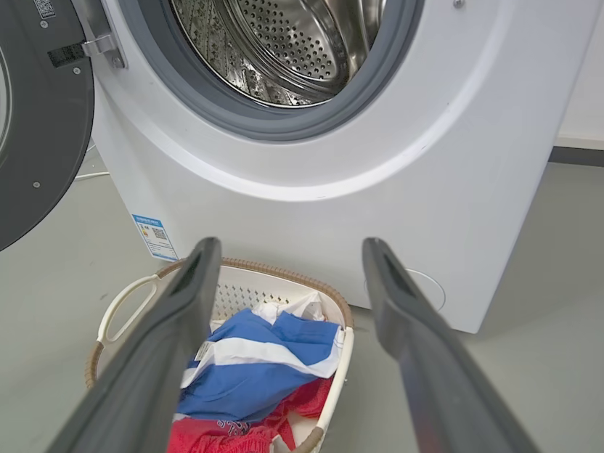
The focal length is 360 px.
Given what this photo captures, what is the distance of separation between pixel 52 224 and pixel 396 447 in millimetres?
960

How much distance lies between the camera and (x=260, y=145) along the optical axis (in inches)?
18.70

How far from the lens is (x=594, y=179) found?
0.855 metres

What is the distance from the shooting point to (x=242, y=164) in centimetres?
50.4

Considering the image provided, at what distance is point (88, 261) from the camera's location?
78.9cm

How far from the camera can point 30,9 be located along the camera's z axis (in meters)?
0.367

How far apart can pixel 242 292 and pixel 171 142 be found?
25.0cm

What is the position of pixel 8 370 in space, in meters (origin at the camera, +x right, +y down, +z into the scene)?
(-0.516, 0.254, 0.590)

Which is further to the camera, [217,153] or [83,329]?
[83,329]

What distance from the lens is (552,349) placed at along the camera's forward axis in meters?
0.550

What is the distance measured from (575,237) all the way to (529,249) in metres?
0.103

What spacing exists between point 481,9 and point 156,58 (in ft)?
1.200

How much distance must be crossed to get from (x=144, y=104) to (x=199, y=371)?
37.2 cm

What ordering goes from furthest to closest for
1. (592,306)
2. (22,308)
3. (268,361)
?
(22,308) > (592,306) > (268,361)

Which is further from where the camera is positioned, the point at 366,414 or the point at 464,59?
the point at 366,414

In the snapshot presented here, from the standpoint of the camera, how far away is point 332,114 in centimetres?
40.9

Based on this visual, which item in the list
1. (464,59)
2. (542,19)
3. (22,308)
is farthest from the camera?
(22,308)

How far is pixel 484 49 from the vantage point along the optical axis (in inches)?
12.57

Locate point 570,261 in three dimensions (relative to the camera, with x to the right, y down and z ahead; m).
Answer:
(0.495, 0.065, 0.676)

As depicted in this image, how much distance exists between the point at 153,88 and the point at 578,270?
2.528 feet

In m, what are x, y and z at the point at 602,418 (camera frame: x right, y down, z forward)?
(0.394, 0.252, 0.469)

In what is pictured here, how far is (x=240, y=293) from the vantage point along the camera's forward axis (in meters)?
0.561

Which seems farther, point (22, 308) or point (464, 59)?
point (22, 308)
